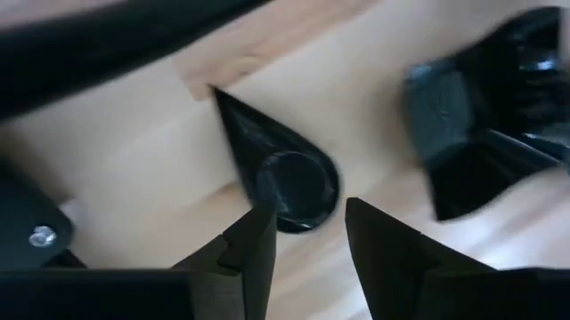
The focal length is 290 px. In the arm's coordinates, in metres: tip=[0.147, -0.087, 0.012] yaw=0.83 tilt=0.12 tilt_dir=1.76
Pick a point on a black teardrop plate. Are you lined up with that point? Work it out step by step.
Black teardrop plate: at (288, 172)
Where the gripper would land: (300, 178)
Gap right in the picture ≈ -0.007 m
Gap up in the picture ≈ 0.003 m
Picture right, in the arm's axes = (cos(yaw), sin(yaw)) = (cos(0.83), sin(0.83)) = (0.675, 0.738)
Picture up, in the arm's axes = (-sin(yaw), cos(yaw)) = (-0.738, 0.675)
Move = gap right × picture right + gap up × picture up = -0.007 × (0.675, 0.738) + 0.003 × (-0.738, 0.675) = (-0.007, -0.003) m
Goal = tip + move = (0.147, -0.087) + (-0.007, -0.003) = (0.140, -0.090) m
Length of the move = √((-0.007)² + (-0.003)²) = 0.008 m
Lined up (within 0.02 m)? 0.008 < 0.02, so yes
